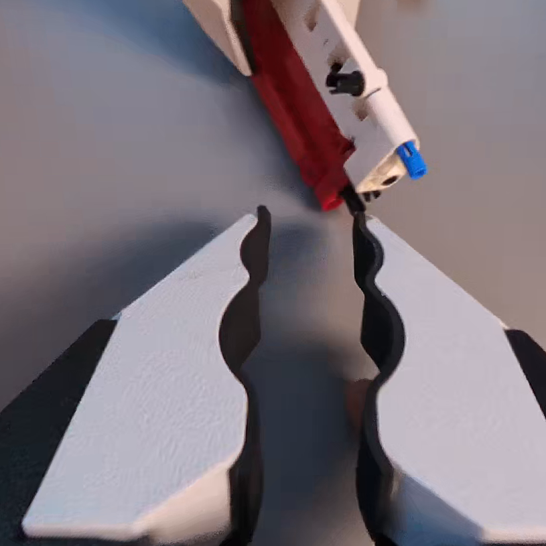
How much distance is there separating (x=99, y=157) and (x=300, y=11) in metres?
0.089

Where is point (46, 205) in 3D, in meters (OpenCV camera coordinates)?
(-0.080, -0.024, 0.200)

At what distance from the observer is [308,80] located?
6.32 inches

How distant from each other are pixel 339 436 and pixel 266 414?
0.023m

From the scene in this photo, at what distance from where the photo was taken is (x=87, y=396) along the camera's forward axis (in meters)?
0.083

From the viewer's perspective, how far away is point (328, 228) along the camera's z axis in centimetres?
17.1

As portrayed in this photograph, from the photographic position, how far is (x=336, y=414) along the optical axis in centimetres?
15.9

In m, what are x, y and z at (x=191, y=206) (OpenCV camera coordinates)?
(-0.026, -0.022, 0.185)

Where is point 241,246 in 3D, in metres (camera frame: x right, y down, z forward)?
(-0.006, -0.006, 0.117)

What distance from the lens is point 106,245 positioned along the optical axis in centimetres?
19.0

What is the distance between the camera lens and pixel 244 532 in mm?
157

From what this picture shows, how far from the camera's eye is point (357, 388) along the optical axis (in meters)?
0.157

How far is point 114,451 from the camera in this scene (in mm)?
74

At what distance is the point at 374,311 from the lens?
10.4cm
